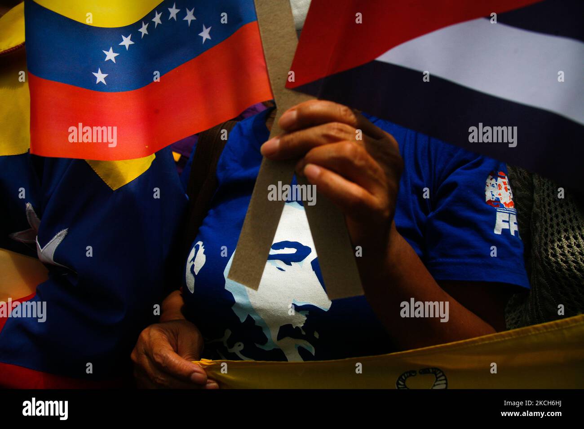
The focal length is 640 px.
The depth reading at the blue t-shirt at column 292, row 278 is 0.630 meters.
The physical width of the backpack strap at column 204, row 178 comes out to 0.033 meters.
